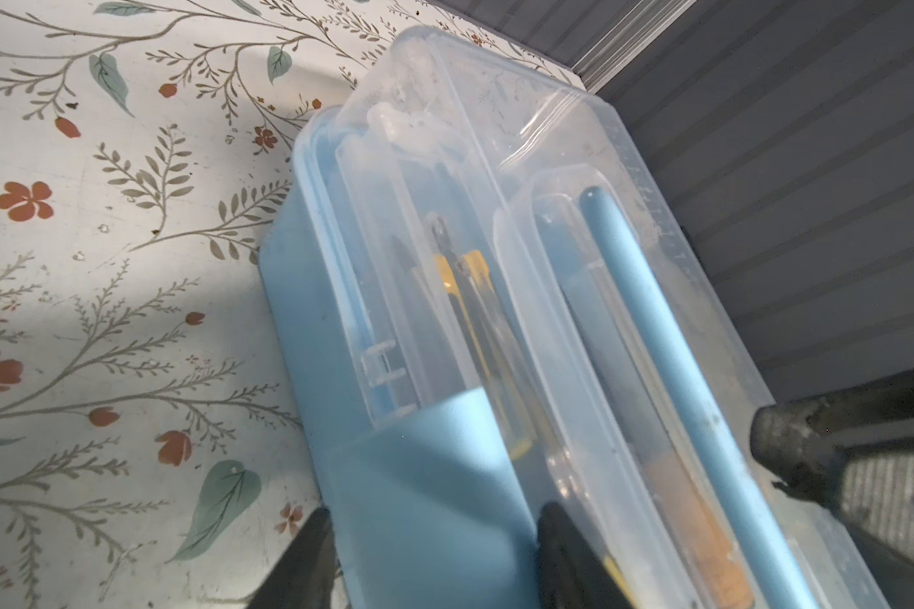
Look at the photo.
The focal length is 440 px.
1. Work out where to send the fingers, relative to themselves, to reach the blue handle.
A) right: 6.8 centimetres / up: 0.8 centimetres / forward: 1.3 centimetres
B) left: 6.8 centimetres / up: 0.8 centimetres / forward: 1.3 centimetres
A
